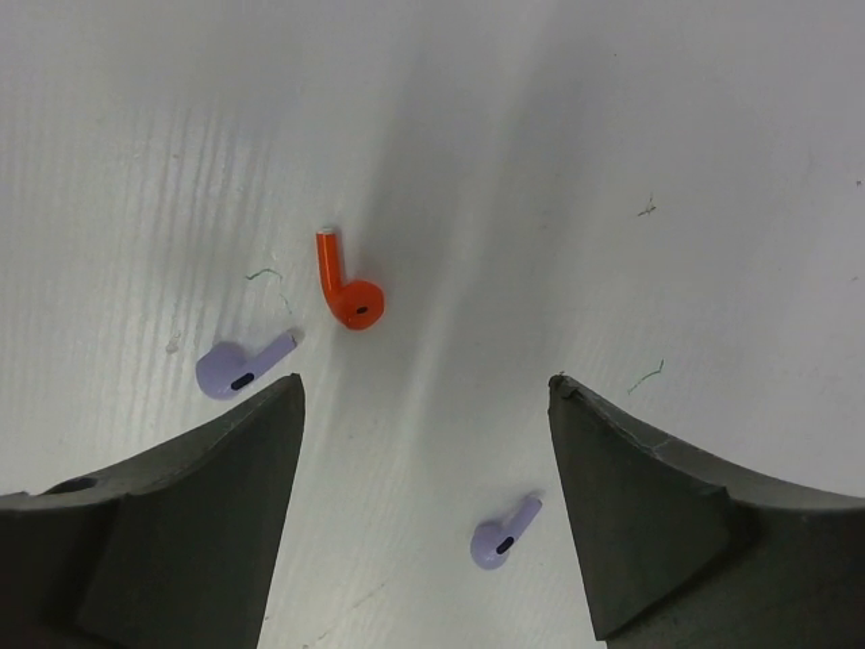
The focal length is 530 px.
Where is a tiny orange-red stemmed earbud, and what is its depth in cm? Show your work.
Position in the image: (356, 303)
Opposite edges: (318, 253), (374, 323)
Apparent size = √((374 - 318)² + (323 - 253)²) = 90 px
Real size ≈ 2.7 cm
Depth = focal length × real size / apparent size = 530 × 2.7 / 90 = 15.9 cm
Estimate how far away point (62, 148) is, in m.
0.150
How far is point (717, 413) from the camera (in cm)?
19.3
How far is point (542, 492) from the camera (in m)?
0.197
